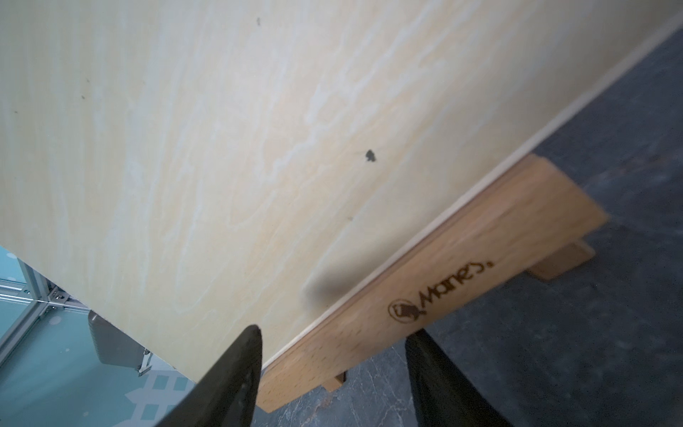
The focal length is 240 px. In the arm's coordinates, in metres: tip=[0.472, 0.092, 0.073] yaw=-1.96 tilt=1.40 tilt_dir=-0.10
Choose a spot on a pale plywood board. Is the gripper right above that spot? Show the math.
Pale plywood board: at (195, 199)
Where the gripper would land: (359, 349)
Error right in the picture ~ -0.013 m
Error up in the picture ~ 0.051 m
Picture right, in the arm's axes = (cos(yaw), sin(yaw)) = (cos(-1.96), sin(-1.96)) = (-0.379, -0.925)
Picture up, in the arm's axes = (-sin(yaw), cos(yaw)) = (0.925, -0.379)
Move = error right * picture right + error up * picture up = -0.013 * (-0.379, -0.925) + 0.051 * (0.925, -0.379) = (0.052, -0.007) m
Target = tip + move = (0.472, 0.092) + (0.052, -0.007) = (0.524, 0.085) m
Distance to move = sqrt(0.052**2 + (-0.007)**2) = 0.052 m
Lined up (within 0.02 m)? 0.052 >= 0.02, so no
